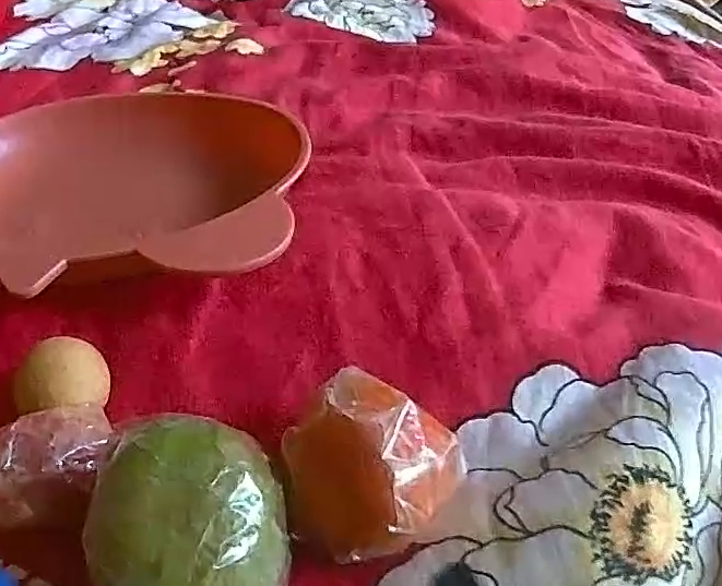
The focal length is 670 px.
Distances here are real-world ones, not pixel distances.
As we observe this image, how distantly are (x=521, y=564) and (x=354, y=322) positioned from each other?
8.4 centimetres

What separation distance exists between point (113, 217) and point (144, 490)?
0.476 feet

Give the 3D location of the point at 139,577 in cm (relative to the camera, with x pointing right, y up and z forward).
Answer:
(-4.0, -5.2, 11.1)

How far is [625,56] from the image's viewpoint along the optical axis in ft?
1.412

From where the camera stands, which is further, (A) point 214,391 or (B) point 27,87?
(B) point 27,87

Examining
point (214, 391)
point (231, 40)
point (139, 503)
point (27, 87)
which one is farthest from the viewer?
point (231, 40)

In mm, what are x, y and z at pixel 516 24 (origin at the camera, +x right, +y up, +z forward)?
(118, 195, 451)

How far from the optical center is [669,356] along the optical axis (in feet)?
0.589

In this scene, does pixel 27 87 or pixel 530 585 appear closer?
pixel 530 585

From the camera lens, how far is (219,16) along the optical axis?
445 mm

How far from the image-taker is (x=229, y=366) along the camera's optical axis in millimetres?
179

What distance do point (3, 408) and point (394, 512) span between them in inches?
4.43

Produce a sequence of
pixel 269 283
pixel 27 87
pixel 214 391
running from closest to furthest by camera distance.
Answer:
pixel 214 391, pixel 269 283, pixel 27 87

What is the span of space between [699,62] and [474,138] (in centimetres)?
28.0

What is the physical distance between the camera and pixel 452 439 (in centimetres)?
14.9

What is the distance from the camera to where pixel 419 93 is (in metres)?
0.318

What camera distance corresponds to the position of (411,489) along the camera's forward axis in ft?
0.433

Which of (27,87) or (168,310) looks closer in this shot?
(168,310)

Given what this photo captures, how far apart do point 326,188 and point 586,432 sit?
0.429ft

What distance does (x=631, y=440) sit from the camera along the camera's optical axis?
0.152m

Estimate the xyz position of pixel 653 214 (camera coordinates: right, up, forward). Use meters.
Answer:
(0.113, 0.033, 0.239)

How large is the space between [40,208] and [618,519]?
226 millimetres

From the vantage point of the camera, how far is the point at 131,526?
11.5 centimetres
